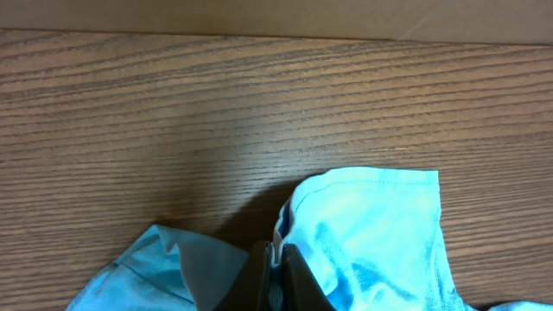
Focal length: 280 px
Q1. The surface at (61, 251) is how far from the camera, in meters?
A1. It's 0.159 m away.

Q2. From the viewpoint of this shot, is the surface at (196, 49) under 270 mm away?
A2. yes

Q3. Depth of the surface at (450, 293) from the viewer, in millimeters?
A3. Looks like 183 mm.

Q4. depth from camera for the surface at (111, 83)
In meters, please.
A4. 0.175 m, roughly.

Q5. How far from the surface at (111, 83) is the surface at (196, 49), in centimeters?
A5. 5.8 cm

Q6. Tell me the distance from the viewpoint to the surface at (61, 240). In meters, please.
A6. Its depth is about 0.159 m.

